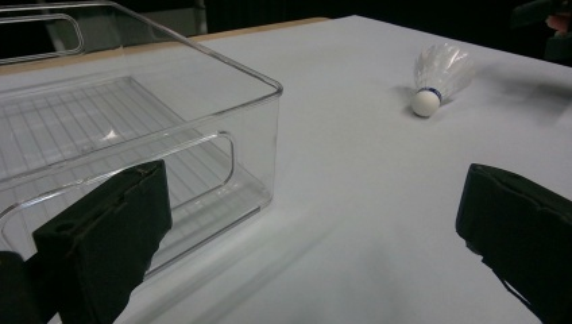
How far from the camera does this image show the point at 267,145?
0.16m

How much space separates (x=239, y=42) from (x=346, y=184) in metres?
0.34

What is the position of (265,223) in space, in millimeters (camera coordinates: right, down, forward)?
(-13, 37, 179)

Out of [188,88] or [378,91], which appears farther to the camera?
[378,91]

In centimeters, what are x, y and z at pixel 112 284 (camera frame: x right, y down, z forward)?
(-3.8, 2.7, 6.4)

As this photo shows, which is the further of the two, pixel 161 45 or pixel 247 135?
pixel 161 45

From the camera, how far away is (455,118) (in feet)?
1.01

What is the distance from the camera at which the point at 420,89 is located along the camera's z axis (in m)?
0.30

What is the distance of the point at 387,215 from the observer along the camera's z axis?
0.19 m

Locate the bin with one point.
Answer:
[127, 135]

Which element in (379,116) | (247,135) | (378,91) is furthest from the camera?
(378,91)

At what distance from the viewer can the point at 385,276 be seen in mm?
157

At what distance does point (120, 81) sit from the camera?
1.057ft

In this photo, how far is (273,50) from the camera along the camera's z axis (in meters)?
0.44

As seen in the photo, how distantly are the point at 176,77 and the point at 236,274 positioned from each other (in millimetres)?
170

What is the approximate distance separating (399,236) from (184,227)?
0.13 meters

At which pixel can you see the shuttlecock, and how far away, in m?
[437, 76], 0.302 m

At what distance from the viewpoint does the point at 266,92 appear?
0.16 metres

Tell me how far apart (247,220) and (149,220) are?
0.343 ft
